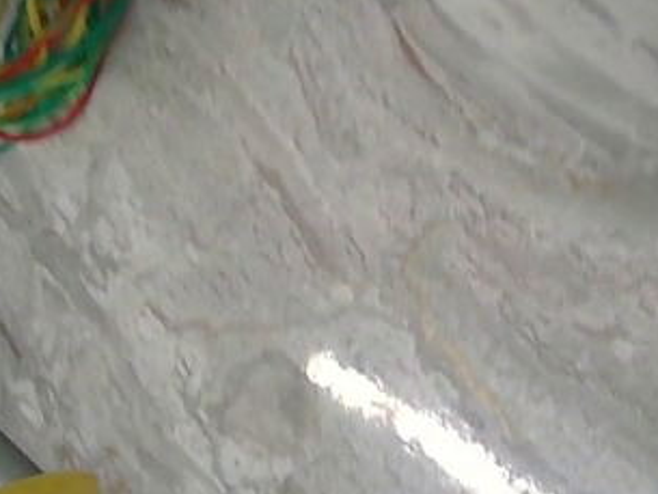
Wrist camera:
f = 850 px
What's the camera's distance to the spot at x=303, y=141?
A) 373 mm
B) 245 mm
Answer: B) 245 mm
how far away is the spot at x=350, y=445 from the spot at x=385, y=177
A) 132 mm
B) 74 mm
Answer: B) 74 mm
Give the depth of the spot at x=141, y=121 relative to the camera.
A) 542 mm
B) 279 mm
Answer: B) 279 mm
